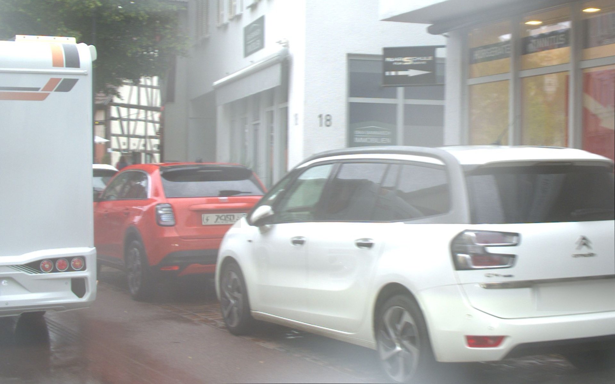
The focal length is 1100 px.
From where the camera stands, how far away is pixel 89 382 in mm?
9118

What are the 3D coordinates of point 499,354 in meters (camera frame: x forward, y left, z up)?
(6.63, -1.17, -1.00)

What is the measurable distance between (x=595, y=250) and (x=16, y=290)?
4676 mm

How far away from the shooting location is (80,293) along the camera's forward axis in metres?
9.18

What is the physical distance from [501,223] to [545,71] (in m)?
5.67

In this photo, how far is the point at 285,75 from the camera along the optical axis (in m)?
18.4

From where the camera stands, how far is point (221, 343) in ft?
30.9

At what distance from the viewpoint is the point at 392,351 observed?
7.27 metres

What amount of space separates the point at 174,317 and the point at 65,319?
6.30 feet

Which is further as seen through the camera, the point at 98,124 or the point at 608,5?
the point at 608,5

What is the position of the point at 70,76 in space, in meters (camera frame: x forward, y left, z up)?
(9.19, 1.96, 0.93)

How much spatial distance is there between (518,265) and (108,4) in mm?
15722

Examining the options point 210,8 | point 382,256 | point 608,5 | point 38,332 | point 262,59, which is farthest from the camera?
point 210,8

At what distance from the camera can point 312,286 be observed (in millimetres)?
8466

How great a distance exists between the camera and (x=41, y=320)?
29.5 feet

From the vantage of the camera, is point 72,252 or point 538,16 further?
point 538,16

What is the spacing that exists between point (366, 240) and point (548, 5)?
475 centimetres

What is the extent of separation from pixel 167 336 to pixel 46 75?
98.2 inches

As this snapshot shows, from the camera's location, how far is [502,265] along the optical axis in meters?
6.80

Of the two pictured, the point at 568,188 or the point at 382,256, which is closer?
the point at 568,188

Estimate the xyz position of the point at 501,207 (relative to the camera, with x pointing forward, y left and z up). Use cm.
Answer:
(679, -121, -12)

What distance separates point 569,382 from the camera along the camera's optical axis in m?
6.97

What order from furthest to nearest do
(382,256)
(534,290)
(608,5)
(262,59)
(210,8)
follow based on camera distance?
(210,8)
(262,59)
(608,5)
(382,256)
(534,290)
